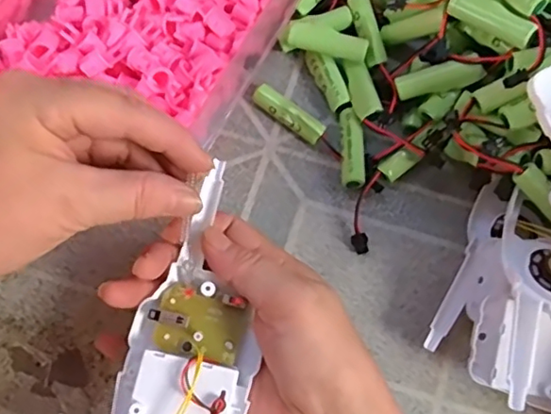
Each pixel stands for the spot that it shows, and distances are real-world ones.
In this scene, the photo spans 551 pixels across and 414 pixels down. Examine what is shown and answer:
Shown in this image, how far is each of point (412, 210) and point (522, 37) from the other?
0.382 ft

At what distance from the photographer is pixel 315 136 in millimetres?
357

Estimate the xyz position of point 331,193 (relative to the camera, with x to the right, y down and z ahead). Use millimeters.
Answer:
(35, -8, 357)

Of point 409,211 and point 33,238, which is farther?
point 409,211

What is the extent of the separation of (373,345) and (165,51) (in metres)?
0.214

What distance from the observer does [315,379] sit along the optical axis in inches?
10.21

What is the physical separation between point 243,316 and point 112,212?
0.289ft

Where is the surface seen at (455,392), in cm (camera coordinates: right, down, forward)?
(10.3, 10.6, 32.1)

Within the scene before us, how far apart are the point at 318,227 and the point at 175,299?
0.104m

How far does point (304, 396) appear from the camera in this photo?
26.2 cm

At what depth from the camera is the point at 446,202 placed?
355mm

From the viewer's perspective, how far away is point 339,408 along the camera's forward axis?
26.0 cm

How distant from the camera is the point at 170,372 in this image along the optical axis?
271mm

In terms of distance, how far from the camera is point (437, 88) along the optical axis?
0.341m

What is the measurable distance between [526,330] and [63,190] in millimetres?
211

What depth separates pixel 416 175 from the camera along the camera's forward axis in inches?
14.18

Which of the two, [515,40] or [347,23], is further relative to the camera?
[347,23]

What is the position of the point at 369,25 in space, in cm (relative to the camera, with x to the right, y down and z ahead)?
(6.0, -11.6, 36.6)

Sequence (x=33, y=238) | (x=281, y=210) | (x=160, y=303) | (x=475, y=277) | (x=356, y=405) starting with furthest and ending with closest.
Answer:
(x=281, y=210) > (x=475, y=277) > (x=160, y=303) > (x=356, y=405) > (x=33, y=238)

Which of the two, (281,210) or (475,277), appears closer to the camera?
(475,277)

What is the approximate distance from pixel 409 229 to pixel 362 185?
0.041 meters

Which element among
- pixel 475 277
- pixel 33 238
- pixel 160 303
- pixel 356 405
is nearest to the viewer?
pixel 33 238

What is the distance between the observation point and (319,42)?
1.181ft
